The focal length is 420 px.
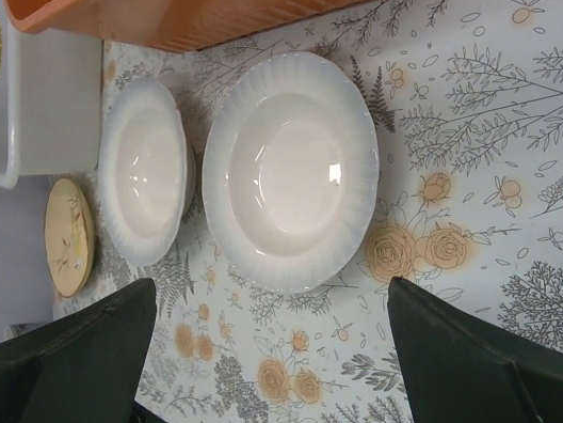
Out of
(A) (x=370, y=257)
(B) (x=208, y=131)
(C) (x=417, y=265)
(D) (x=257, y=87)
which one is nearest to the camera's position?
(C) (x=417, y=265)

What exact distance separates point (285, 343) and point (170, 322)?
0.192m

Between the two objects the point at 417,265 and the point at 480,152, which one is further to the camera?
the point at 417,265

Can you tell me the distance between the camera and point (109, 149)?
526mm

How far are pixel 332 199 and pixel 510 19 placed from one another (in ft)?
0.511

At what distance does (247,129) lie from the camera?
1.196 feet

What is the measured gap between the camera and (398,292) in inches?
5.32

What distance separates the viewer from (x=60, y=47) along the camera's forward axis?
1.843ft

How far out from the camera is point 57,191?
0.712 m

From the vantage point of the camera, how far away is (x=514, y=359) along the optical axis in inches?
2.96

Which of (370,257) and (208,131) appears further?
(208,131)

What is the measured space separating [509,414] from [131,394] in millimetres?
99

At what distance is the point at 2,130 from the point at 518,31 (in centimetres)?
80.3

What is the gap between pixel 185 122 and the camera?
47.4cm

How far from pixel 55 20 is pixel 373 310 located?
1.026 ft

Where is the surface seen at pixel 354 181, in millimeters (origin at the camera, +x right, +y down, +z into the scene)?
(48, -20, 281)

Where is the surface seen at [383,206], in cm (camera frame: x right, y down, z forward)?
(7.3, -0.3, 30.1)

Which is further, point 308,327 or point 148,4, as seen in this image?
point 308,327

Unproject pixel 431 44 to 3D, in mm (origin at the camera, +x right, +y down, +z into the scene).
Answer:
(97, -108, 277)

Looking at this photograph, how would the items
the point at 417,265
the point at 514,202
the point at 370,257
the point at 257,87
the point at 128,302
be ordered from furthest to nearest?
the point at 257,87, the point at 370,257, the point at 417,265, the point at 514,202, the point at 128,302

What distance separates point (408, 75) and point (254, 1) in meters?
0.115

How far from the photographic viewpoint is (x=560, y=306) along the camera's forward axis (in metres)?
0.225

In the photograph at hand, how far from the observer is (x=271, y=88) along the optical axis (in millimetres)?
335
